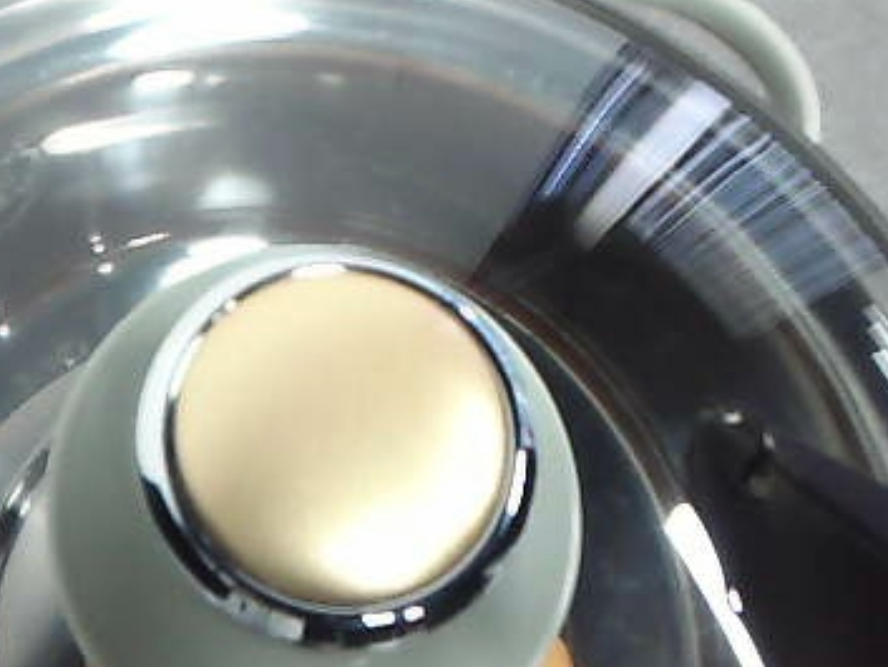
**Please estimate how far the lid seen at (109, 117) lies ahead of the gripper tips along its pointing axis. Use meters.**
0.109 meters

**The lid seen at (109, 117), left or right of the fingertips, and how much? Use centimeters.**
Left: 4.1 centimeters

